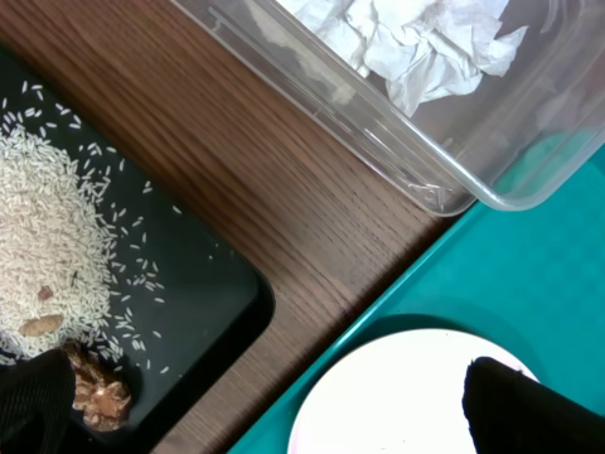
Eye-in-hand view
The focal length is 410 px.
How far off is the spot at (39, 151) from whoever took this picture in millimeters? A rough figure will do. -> about 256 mm
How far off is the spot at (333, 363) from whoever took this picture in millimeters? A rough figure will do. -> about 294 mm
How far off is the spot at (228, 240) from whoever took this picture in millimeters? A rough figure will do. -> about 280 mm
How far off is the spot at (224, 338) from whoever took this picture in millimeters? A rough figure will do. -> about 286 mm
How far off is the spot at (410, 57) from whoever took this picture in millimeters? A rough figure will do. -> about 241 mm
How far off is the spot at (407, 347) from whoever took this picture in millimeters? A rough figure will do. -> about 292 mm
